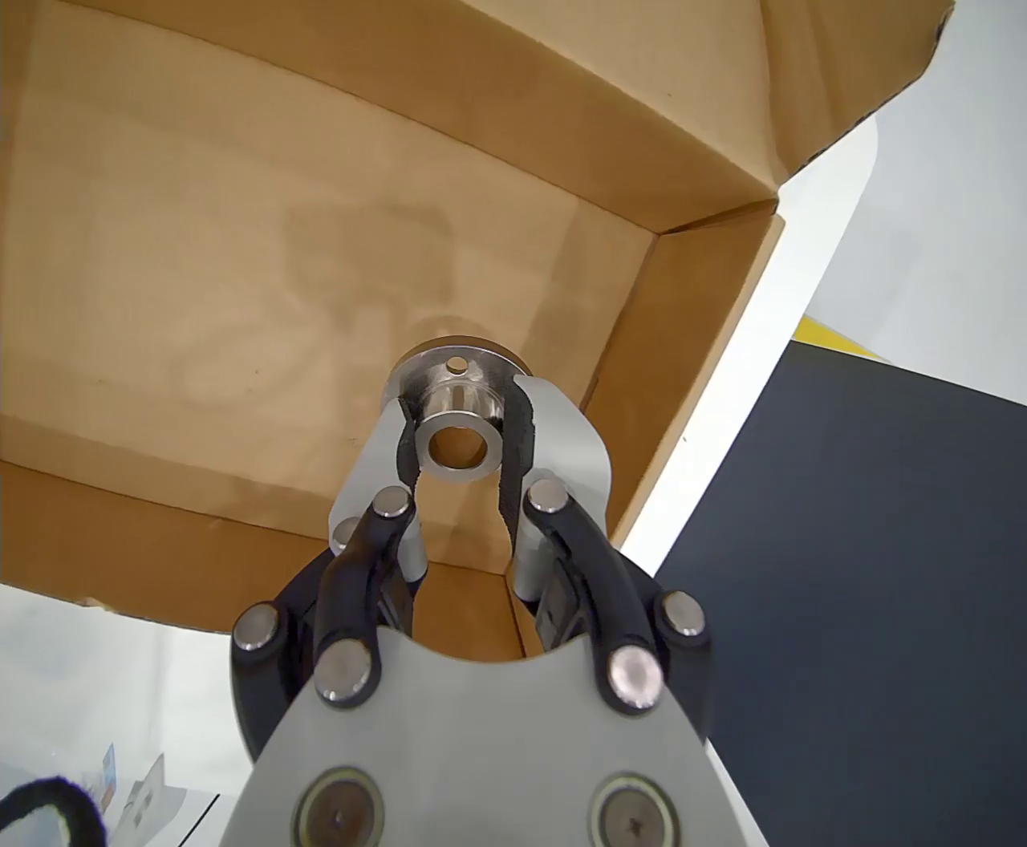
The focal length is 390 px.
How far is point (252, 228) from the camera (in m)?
0.152
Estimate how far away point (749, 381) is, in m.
0.210
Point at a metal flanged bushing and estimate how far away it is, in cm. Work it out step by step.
Pixel: (451, 380)
Opposite edges: (427, 470), (472, 337)
Size in pixels = sqrt((472 - 427)^2 + (470 - 337)^2) = 140 px
True size ≈ 5.0 cm
Depth = focal length * true size / size in pixels = 390 * 5.0 / 140 = 13.9 cm
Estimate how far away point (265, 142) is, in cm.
14.3
